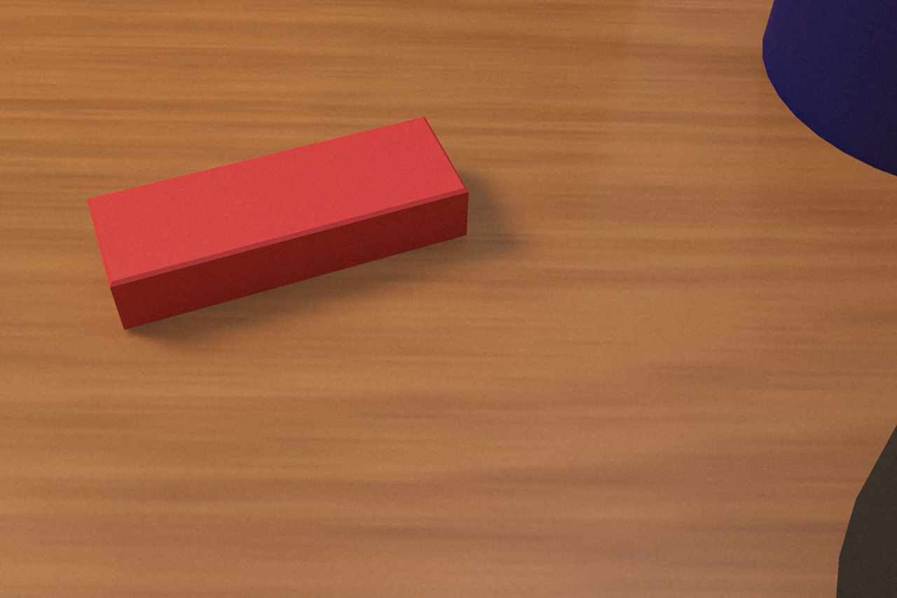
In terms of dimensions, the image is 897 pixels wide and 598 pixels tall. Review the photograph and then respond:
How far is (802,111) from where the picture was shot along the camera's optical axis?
0.293 metres

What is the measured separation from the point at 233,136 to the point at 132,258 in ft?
0.205

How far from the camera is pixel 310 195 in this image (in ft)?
0.818

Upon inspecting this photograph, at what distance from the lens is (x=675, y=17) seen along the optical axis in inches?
12.81

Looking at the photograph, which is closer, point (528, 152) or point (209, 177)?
point (209, 177)

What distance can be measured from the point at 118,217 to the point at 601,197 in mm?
118

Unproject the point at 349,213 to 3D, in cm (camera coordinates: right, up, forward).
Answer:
(-2.3, 1.9, 24.6)

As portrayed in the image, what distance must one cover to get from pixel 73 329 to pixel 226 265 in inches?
1.51

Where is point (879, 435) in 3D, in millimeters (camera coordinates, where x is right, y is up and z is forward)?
(92, -29, 229)

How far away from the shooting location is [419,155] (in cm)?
25.9

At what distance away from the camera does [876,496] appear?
0.191 meters

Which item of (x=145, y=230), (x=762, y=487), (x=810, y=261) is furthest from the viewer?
(x=810, y=261)

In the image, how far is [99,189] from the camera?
0.272 metres

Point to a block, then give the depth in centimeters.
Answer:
(276,220), 24.4 centimeters

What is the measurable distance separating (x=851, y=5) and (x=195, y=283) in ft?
0.563

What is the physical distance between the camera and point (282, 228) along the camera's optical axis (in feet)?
0.795

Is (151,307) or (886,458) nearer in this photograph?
(886,458)

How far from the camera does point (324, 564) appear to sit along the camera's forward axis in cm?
20.7
